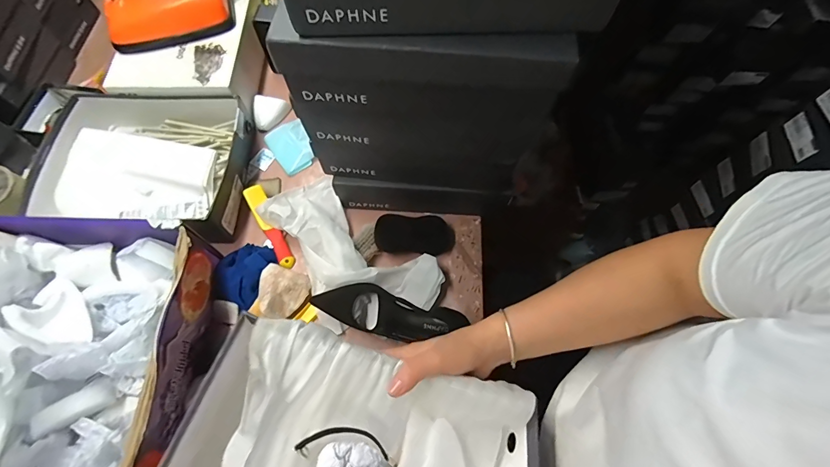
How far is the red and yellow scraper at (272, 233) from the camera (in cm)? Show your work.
Endpoints: (251, 186), (290, 269)
True size ≈ 16.1 cm
Size in the image = √((290 − 251)² + (269 − 186)²) = 92 px
Focal length ≈ 380 px
Distance = focal length × true size ÷ size in the image = 380 × 16.1 ÷ 92 = 66.5 cm
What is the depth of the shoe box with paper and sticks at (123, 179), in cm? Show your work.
Endpoints: (31, 167), (247, 166)
True size ≈ 38.1 cm
Size in the image = √((247 − 31)² + (167 − 166)²) = 216 px
Distance = focal length × true size ÷ size in the image = 380 × 38.1 ÷ 216 = 67.0 cm
